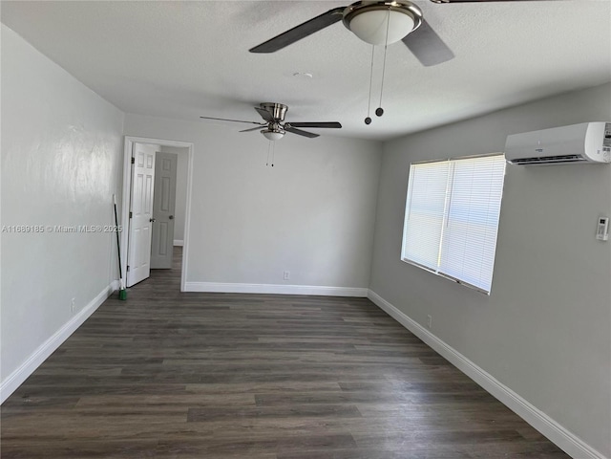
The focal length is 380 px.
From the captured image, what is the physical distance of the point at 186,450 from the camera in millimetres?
2188

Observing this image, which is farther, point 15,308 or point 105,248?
point 105,248

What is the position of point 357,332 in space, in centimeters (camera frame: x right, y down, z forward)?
(61, 120, 442)

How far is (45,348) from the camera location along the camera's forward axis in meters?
3.09

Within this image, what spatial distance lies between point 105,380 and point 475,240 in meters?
3.35

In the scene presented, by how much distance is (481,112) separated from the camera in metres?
3.40

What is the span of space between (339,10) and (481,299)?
289 cm

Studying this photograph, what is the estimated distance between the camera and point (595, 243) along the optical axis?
241cm

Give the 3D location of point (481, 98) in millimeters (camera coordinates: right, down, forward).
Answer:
(1389, -1035, 2980)

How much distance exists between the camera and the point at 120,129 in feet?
16.1

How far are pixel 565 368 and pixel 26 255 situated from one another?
3.83 m

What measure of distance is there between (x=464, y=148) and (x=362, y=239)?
96.1 inches

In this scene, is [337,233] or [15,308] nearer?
[15,308]

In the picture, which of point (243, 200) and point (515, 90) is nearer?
point (515, 90)

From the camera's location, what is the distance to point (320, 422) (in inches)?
102

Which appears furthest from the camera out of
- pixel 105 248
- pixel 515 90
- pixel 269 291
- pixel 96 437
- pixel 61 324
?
pixel 269 291

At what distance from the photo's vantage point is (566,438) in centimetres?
247

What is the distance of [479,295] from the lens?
3416mm

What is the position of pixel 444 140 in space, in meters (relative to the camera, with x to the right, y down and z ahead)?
(1.52, -0.97, 4.12)

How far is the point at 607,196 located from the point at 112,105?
4791mm

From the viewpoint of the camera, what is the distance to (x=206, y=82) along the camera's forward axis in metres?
3.10

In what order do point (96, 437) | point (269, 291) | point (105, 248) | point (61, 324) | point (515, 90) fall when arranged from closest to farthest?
point (96, 437) → point (515, 90) → point (61, 324) → point (105, 248) → point (269, 291)

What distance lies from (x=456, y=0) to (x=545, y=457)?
2694 mm
